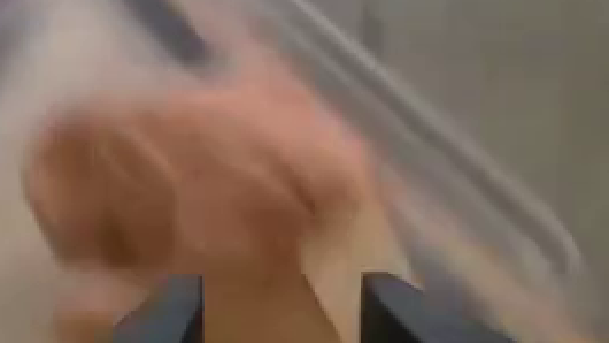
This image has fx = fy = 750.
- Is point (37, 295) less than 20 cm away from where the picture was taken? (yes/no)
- No
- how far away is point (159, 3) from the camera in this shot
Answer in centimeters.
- 49.0 cm
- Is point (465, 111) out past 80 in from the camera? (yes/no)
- No
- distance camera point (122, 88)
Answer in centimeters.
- 46.8 cm
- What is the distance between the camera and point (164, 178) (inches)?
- 10.8 in
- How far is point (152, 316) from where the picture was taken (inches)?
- 3.4 in
